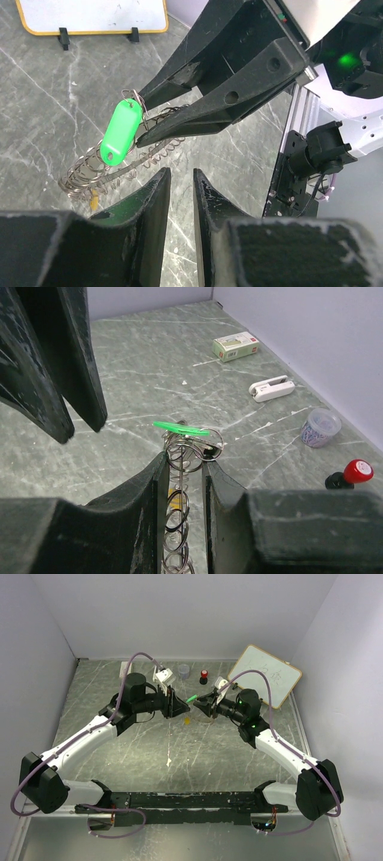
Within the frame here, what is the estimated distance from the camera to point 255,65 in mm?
139

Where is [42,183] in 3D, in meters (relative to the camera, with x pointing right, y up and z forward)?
(-0.229, -0.059, 0.357)

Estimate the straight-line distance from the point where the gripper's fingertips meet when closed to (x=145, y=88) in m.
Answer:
0.07

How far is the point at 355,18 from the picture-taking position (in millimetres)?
181

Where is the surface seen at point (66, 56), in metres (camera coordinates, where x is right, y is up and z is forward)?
(-0.251, 0.178, 0.467)

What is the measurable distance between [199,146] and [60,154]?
0.836ft

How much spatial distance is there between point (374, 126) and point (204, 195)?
16.24 inches

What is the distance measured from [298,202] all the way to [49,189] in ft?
1.56

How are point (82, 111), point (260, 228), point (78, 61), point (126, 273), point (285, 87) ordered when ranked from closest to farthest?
point (260, 228) < point (126, 273) < point (285, 87) < point (82, 111) < point (78, 61)

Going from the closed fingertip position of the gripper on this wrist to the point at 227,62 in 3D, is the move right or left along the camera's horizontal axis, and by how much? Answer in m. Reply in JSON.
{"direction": "right", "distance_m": 0.027}

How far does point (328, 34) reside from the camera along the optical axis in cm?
19.7

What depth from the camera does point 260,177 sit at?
50.7cm

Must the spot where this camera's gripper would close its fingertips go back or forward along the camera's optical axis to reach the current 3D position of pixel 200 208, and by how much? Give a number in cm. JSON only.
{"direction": "back", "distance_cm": 6.5}

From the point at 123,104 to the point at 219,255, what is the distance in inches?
5.39

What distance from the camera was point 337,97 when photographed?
2.255ft

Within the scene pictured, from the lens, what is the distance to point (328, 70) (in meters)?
0.23

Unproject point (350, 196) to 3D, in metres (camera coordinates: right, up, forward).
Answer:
(0.396, -0.128, 0.576)

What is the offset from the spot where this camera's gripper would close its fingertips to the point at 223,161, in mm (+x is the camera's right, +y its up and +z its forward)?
(65, -16, 340)

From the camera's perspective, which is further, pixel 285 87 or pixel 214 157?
pixel 214 157

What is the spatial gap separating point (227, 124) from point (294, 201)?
1.247ft

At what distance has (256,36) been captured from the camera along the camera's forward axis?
0.15 m

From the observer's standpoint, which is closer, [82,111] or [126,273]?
[126,273]

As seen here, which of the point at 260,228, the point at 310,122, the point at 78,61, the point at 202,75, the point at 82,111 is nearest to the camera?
the point at 260,228

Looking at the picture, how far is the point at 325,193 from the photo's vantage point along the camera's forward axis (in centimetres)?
54.4

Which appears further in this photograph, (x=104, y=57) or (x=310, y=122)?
(x=310, y=122)

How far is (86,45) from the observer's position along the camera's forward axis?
49.6cm

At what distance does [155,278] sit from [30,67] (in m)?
0.48
